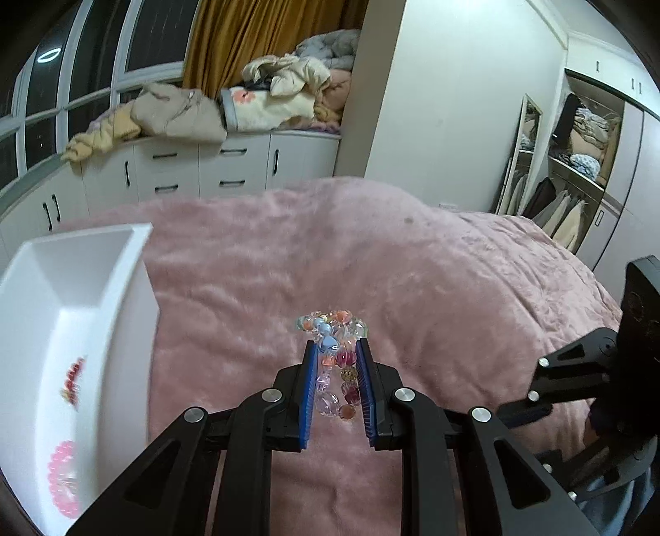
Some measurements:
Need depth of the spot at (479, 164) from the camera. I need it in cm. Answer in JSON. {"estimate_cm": 130.1}
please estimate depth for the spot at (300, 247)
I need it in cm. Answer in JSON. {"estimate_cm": 32.7}
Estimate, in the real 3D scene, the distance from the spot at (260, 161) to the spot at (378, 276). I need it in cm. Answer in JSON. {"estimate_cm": 112.5}
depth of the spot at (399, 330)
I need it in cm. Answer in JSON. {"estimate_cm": 25.4}
